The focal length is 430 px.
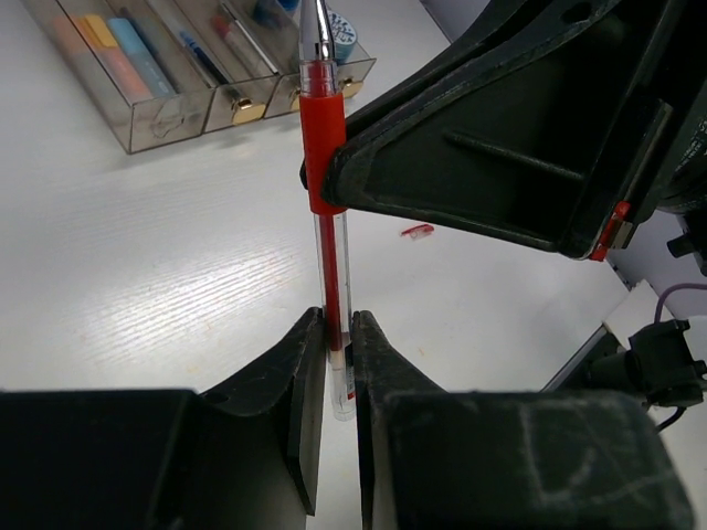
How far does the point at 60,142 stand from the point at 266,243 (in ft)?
0.65

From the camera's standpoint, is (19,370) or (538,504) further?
(19,370)

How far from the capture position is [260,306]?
0.40 m

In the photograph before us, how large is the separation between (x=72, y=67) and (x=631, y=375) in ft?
2.22

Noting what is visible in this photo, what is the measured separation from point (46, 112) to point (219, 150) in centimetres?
15.0

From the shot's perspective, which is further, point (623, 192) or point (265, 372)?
point (623, 192)

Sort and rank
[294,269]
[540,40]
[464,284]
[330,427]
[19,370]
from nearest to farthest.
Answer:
1. [540,40]
2. [19,370]
3. [330,427]
4. [294,269]
5. [464,284]

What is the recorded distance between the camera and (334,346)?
13.4 cm

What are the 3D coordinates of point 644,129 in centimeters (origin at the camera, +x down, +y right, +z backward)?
(-4.1, 8.3, -12.3)

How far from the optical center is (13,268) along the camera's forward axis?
316 millimetres

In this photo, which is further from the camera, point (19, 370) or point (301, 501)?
point (19, 370)

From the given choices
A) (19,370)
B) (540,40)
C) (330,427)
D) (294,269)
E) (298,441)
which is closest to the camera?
(298,441)

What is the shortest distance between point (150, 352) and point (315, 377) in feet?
0.90

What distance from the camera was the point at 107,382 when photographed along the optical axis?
31.4cm

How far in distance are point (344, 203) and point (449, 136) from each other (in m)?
0.03

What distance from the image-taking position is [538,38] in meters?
0.12

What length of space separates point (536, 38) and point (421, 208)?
0.06 metres

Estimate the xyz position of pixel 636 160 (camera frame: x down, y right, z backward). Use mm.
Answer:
(-33, 83, -126)

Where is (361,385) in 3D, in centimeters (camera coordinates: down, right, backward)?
(2.2, 0.1, -8.1)

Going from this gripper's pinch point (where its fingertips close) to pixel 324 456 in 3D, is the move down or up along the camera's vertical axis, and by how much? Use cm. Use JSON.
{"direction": "down", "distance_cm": 14.2}

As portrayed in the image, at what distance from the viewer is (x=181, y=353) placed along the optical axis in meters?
0.35

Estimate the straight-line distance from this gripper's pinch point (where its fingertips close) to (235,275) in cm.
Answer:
27.1

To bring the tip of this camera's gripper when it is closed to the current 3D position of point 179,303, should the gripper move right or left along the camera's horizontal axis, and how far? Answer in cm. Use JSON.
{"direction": "left", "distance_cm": 14.4}

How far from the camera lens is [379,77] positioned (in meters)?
0.64

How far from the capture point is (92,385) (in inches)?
12.17

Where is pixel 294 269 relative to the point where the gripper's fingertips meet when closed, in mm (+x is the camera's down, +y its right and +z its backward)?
(-18, -56, -282)

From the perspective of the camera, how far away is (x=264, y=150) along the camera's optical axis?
1.570ft
